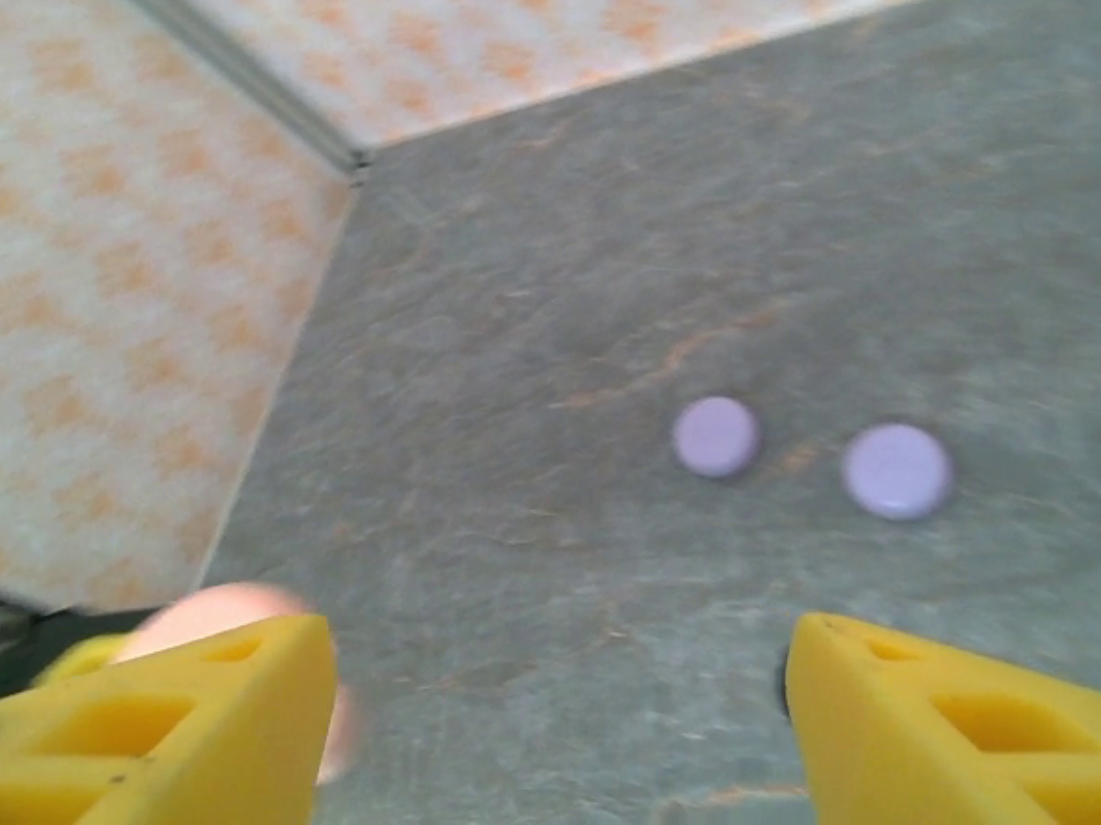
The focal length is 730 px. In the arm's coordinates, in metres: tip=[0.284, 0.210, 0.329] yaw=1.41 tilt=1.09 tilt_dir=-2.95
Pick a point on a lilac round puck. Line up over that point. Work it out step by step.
Lilac round puck: pixel (896, 471)
Going straight down, the gripper lands at: (957, 752)
Offset right in the picture ~ 0.007 m, after correcting for the viewing angle (in raw pixels, the point is left of the landing spot)
Offset up in the picture ~ 0.126 m
Picture right, in the arm's axes = (cos(yaw), sin(yaw)) = (cos(1.41), sin(1.41)) = (0.160, 0.987)
Picture up, in the arm's axes = (-sin(yaw), cos(yaw)) = (-0.987, 0.160)
Move = offset right * picture right + offset up * picture up = 0.007 * (0.160, 0.987) + 0.126 * (-0.987, 0.160) = (-0.123, 0.027) m
New position = tip + move = (0.284, 0.210) + (-0.123, 0.027) = (0.161, 0.237) m
Length of the move = sqrt((-0.123)**2 + 0.027**2) = 0.126 m
Lined up already (within 0.02 m)? 0.126 >= 0.02, so no
